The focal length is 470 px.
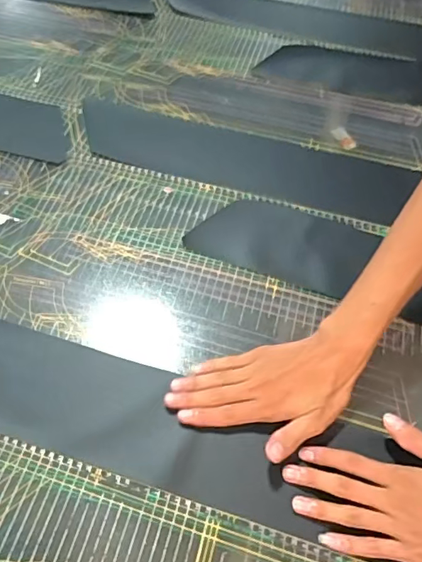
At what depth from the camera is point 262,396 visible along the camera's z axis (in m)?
0.47

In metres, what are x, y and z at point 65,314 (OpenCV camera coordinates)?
(-0.169, 0.039, 0.520)

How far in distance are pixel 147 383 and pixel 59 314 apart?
0.435ft

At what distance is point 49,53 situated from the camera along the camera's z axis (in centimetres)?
77.5

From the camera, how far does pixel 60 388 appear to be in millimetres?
473

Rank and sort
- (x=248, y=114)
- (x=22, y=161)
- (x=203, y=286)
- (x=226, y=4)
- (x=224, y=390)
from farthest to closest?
(x=226, y=4), (x=248, y=114), (x=22, y=161), (x=203, y=286), (x=224, y=390)

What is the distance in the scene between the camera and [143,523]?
416 mm

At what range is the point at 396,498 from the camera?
16.29 inches

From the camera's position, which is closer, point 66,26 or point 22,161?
point 22,161

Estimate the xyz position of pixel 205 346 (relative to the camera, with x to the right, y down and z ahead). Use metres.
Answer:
(-0.009, 0.073, 0.518)

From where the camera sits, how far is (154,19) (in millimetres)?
856

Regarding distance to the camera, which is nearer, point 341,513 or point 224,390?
point 341,513

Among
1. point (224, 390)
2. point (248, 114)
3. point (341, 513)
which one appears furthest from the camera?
point (248, 114)

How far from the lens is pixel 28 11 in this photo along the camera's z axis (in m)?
0.83

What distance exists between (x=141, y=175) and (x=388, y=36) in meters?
0.57

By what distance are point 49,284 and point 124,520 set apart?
0.895 ft

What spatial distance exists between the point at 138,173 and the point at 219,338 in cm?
26.9

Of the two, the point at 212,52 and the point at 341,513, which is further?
the point at 212,52

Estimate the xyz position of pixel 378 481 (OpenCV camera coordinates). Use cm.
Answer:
(14.4, 17.7, 42.9)

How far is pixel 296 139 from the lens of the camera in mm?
728

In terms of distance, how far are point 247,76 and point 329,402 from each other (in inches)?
22.38

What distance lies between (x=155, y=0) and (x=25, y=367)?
2.490ft

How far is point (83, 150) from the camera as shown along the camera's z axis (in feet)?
2.15
